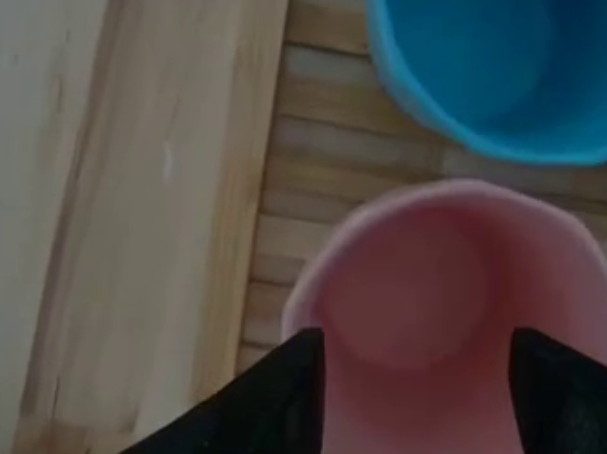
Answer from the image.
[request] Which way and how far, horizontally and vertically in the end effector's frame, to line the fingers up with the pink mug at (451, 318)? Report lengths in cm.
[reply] Right by 1.9 centimeters, then down by 4.3 centimeters
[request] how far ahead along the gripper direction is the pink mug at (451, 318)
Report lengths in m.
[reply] 0.107 meters
